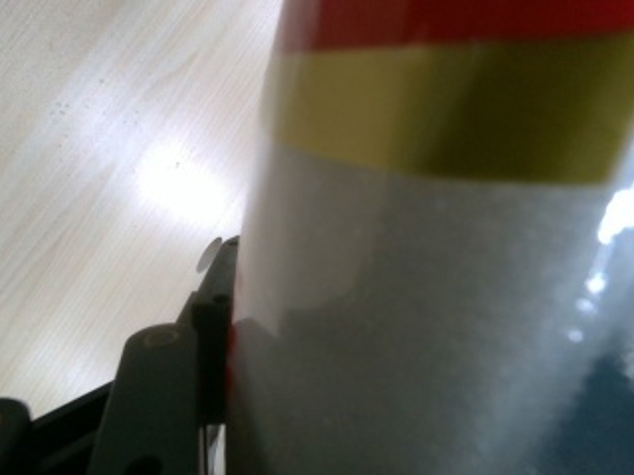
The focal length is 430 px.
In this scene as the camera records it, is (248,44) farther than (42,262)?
Yes

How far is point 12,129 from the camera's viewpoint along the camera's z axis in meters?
0.178

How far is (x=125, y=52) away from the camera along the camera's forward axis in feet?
0.707

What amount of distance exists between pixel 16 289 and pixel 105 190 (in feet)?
0.245

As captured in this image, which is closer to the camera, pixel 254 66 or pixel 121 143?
pixel 121 143

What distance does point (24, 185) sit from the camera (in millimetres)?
200

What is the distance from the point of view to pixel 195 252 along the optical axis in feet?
1.540

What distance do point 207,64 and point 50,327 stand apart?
0.210 meters

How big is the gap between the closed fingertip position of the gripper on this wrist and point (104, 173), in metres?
0.197

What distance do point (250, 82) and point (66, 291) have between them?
221mm

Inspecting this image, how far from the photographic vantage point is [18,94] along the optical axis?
0.172m

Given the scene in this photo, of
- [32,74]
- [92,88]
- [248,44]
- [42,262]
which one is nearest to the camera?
[32,74]

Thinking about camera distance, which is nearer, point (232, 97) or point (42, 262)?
point (42, 262)

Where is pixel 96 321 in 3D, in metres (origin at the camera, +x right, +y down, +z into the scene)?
(-0.181, 0.069, 0.346)

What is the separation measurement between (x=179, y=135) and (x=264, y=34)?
0.112m

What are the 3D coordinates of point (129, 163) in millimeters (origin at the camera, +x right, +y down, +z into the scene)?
(-119, -47, 270)

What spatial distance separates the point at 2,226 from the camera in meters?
0.201

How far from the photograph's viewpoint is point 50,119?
194 mm

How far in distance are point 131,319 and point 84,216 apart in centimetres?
18.3

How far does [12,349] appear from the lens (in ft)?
0.855

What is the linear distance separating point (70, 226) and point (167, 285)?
0.210m

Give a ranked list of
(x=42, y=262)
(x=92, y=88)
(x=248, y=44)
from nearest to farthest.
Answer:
(x=92, y=88) → (x=42, y=262) → (x=248, y=44)

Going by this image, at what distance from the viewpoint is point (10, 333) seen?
25.0 centimetres

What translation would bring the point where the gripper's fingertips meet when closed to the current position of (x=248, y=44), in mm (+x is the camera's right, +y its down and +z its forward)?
(-58, -156, 218)

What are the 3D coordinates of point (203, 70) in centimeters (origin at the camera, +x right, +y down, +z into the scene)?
(-7.8, -11.5, 29.2)

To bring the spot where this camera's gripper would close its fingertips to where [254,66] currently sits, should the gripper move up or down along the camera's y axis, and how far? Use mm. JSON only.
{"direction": "up", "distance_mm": 150}
